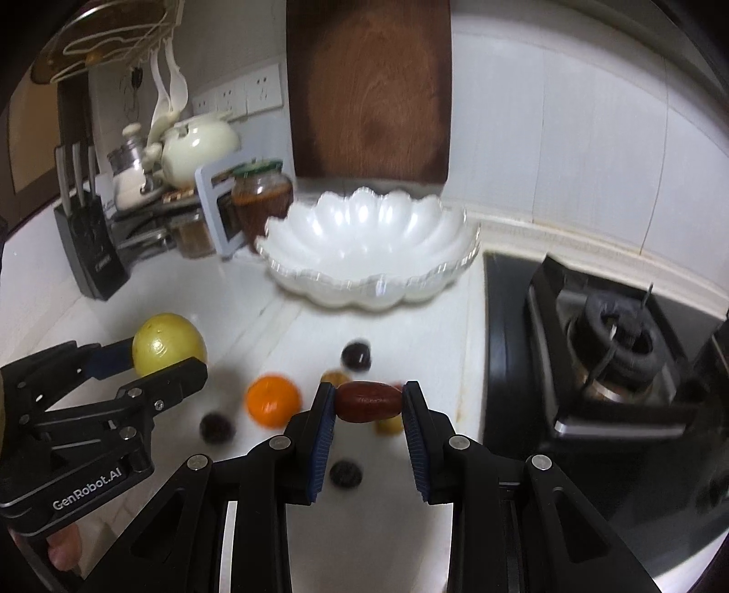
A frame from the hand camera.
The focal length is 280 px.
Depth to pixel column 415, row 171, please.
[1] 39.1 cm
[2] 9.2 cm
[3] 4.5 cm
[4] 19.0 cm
1
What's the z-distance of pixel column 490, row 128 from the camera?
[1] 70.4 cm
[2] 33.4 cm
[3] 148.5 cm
2
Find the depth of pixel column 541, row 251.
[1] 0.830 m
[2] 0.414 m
2
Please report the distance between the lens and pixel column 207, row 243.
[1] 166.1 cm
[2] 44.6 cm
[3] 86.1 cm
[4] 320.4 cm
2
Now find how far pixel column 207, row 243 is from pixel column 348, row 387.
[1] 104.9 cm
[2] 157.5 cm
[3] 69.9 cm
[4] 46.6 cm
4
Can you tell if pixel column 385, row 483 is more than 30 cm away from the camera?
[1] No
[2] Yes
1
